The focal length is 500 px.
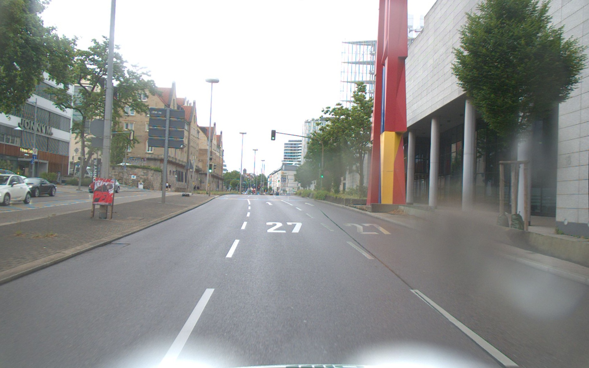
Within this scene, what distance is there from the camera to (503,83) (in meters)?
14.1

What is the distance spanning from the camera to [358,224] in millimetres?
19146

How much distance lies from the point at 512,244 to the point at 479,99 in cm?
458

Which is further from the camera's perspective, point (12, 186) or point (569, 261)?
point (12, 186)

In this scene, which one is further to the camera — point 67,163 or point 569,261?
point 67,163

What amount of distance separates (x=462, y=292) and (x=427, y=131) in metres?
42.0

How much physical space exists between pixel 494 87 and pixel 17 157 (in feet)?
195

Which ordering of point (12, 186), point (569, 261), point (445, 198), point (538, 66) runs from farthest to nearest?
point (445, 198), point (12, 186), point (538, 66), point (569, 261)

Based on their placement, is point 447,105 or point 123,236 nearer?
point 123,236

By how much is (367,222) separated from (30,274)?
45.9ft

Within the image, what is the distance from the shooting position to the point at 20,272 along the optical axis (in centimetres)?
769

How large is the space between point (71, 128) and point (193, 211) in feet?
186

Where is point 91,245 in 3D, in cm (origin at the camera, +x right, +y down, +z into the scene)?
(-458, 135, 1090)

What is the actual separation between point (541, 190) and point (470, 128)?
6633 mm

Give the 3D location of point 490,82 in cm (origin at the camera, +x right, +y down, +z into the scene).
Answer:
(565, -277, 1463)

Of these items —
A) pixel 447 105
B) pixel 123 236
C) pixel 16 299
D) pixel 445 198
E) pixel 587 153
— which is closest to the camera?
pixel 16 299

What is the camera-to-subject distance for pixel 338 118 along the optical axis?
4217 centimetres

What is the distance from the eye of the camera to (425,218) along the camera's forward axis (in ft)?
67.4

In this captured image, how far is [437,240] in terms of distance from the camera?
14.0 meters

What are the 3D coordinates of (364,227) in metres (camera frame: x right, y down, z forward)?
(2.36, 1.59, 17.83)

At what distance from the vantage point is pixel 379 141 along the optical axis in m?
31.3

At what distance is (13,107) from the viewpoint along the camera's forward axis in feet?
118

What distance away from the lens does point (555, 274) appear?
8795 millimetres
